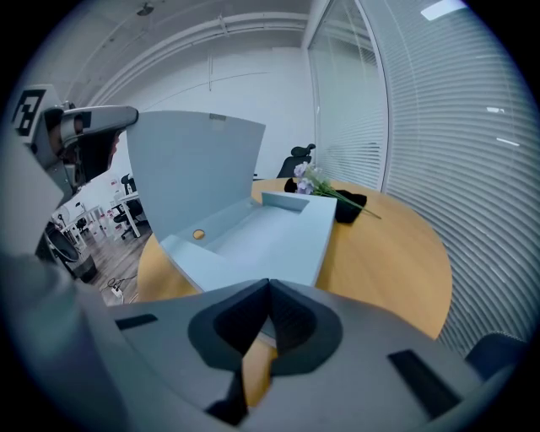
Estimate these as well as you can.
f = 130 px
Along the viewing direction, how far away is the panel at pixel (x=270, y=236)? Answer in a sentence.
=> The z-distance from the camera to the panel at pixel (x=270, y=236) is 27.1 cm.
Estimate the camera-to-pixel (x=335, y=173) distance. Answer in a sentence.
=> Pixel (x=335, y=173) has a depth from the camera of 104.7 cm.
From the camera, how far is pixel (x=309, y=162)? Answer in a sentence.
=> Pixel (x=309, y=162) appears at a camera distance of 111.0 cm.
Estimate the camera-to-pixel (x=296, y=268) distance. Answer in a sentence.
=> In this image, the depth of pixel (x=296, y=268) is roughly 13.0 cm.
